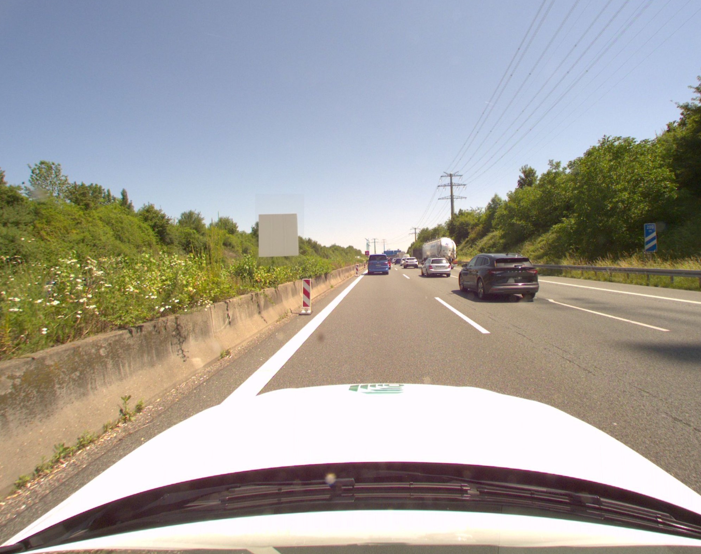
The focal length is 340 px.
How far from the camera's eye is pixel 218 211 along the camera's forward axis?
7.35 m

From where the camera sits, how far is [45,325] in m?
3.34

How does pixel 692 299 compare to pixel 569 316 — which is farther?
pixel 692 299

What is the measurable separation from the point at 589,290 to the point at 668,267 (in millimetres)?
4741

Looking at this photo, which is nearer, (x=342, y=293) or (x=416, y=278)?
(x=342, y=293)

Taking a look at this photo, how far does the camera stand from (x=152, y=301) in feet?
15.3

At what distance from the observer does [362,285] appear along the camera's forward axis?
1914cm

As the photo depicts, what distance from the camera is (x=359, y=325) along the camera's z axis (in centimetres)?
787

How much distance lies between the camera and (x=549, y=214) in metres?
39.4

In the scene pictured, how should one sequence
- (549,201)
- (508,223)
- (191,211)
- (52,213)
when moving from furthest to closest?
(191,211)
(508,223)
(549,201)
(52,213)

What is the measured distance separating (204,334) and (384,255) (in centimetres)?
2527

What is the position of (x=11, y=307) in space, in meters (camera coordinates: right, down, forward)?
(-3.07, 0.26, 3.34)

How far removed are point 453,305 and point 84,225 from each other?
117 ft

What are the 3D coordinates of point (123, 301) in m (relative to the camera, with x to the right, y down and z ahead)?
(-2.82, 0.28, 4.49)

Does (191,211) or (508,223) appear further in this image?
(191,211)

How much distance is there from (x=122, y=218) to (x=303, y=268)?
108 ft

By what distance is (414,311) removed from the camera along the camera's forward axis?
9.51 m

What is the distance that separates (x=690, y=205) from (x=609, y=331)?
25.6 metres

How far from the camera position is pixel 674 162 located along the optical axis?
21.1 metres

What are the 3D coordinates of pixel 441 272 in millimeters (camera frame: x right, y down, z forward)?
(6644, -336, 24231)

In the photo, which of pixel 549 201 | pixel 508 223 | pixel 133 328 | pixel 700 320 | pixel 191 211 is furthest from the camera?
pixel 191 211

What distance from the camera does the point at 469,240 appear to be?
237 feet

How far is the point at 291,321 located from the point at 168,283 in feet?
11.1
